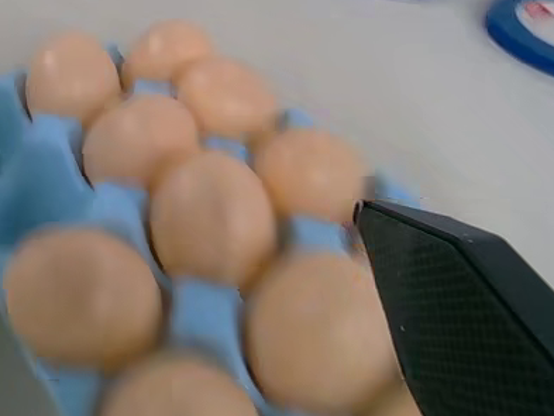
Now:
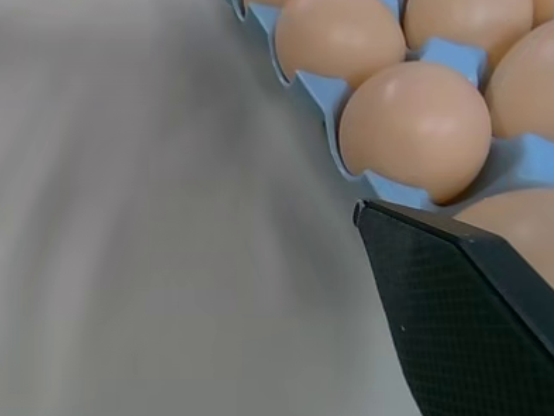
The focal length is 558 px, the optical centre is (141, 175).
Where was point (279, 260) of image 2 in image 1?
out of view
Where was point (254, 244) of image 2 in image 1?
out of view
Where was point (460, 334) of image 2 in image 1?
on the gripper
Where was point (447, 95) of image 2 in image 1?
[213, 400]
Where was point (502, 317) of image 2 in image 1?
on the gripper
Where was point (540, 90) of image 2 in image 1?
[302, 354]
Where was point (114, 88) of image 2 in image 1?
out of view
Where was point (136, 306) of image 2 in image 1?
out of view
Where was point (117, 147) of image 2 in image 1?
out of view
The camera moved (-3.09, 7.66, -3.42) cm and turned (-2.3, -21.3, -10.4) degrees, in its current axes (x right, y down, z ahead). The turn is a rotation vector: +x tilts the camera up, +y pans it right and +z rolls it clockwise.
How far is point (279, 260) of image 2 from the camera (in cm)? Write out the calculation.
Same point in image 1: out of view, so can't triangulate
Depth by eye ≈ 17.5 cm
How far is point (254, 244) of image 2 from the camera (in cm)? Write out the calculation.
Same point in image 1: out of view, so can't triangulate
Depth by eye ≈ 18.0 cm
